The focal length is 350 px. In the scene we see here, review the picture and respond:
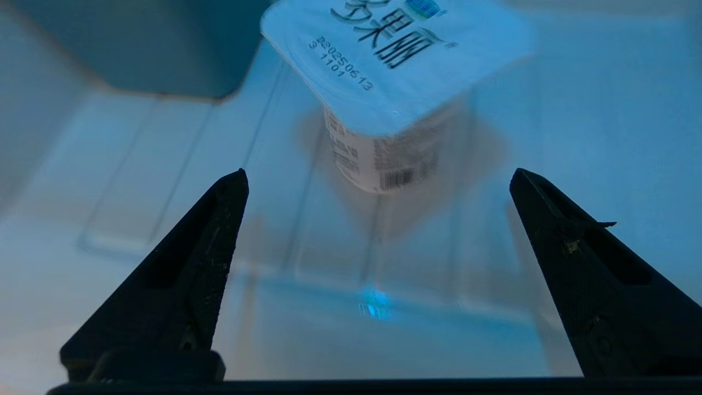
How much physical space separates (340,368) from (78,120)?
19.8 cm

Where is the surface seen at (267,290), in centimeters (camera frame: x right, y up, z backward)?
(-3.4, -3.7, -14.5)

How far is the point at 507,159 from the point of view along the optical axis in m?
0.166

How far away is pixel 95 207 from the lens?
17.8cm

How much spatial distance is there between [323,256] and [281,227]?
0.024 m

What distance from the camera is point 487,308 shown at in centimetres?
13.3

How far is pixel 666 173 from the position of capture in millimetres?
153

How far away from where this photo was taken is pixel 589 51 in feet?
0.608

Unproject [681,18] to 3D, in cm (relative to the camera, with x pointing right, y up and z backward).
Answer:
(16.8, 9.2, -18.3)

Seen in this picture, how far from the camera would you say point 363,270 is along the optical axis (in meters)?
0.147

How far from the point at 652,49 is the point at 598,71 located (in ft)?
0.096

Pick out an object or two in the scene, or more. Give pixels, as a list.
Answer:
- yogurt cup (392, 93)

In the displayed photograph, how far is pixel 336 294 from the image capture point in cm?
14.1

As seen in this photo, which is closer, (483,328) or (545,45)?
(483,328)

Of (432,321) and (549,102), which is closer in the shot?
(432,321)

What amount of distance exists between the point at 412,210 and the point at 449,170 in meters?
0.027

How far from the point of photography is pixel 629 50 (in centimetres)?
18.1
